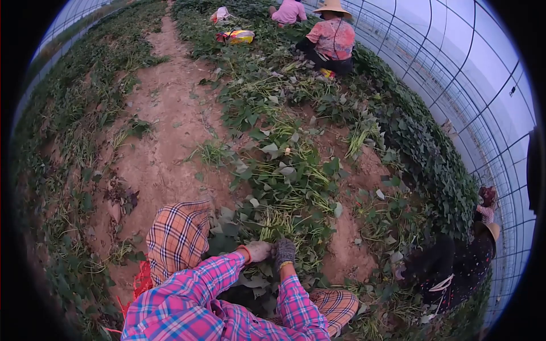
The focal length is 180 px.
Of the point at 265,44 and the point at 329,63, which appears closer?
the point at 329,63

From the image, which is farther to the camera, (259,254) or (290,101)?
(290,101)

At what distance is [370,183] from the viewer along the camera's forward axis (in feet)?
3.35

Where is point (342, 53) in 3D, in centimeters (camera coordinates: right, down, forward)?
(59.8, -104.7, 122.4)

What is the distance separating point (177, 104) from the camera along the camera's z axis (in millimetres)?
1038

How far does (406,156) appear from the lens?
3.837 ft

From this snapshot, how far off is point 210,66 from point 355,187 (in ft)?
5.22

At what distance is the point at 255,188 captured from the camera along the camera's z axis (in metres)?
0.89

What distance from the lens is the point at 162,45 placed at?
4.856ft

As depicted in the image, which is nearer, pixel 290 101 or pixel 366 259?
pixel 366 259

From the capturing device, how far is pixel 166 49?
56.67 inches

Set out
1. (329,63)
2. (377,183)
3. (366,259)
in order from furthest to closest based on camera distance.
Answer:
(329,63) → (377,183) → (366,259)

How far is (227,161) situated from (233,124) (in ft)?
0.80

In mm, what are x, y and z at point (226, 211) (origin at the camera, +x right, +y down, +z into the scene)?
(-232, 193, 782)

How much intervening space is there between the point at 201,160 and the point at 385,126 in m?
1.44

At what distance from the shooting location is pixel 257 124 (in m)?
1.04

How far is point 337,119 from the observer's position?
1134 millimetres

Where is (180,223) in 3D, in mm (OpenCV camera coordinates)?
(-203, 114, 321)

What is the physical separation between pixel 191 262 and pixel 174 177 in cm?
59.8

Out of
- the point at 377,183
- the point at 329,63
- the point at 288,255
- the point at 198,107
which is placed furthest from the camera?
the point at 329,63

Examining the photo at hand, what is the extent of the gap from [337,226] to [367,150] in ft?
2.01

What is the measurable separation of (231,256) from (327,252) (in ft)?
1.68

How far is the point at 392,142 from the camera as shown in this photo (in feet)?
4.05
